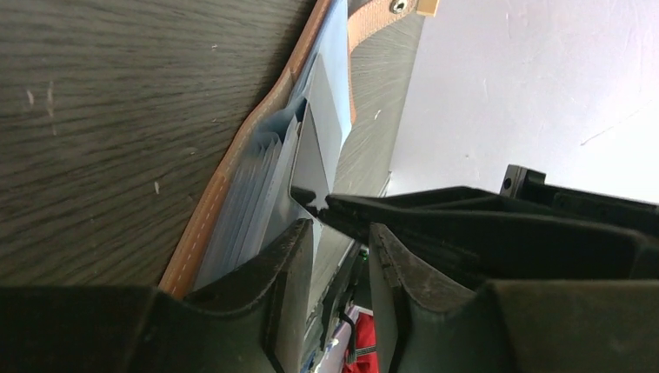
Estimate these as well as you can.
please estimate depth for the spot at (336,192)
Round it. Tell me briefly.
The spot at (336,192) sits 29 cm from the camera.
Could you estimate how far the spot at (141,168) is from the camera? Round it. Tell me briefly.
The depth of the spot at (141,168) is 8 cm.
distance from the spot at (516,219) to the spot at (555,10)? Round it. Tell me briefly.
The distance of the spot at (516,219) from the spot at (555,10) is about 59 cm.
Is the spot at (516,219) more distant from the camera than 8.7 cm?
yes
